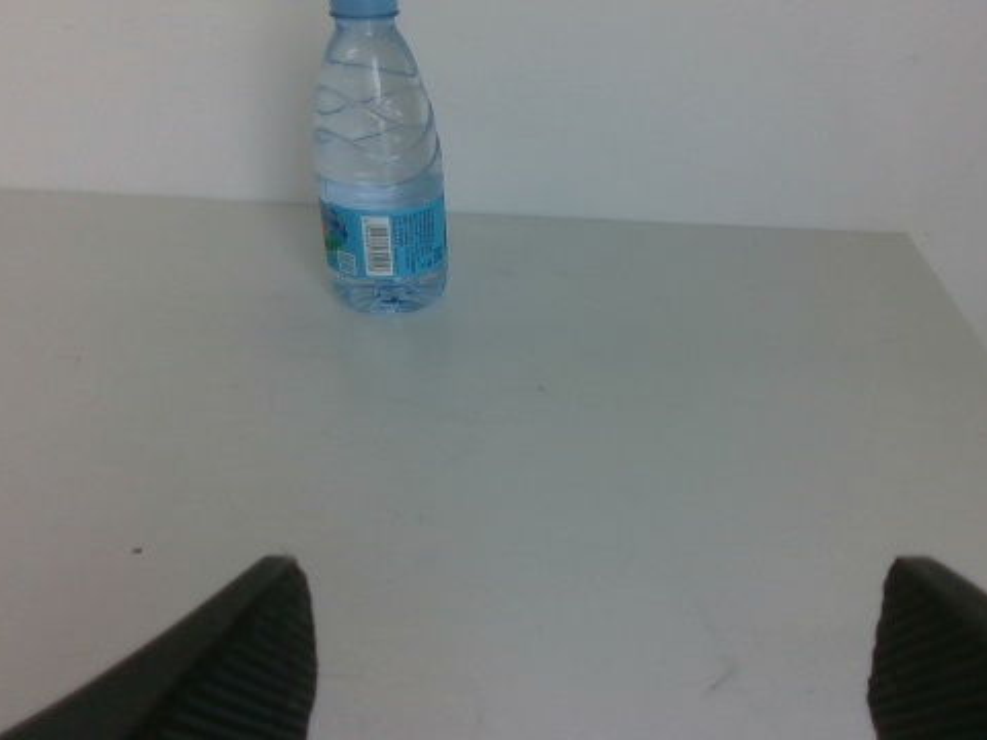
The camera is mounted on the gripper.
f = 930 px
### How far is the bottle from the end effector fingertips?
About 39.6 centimeters from the bottle.

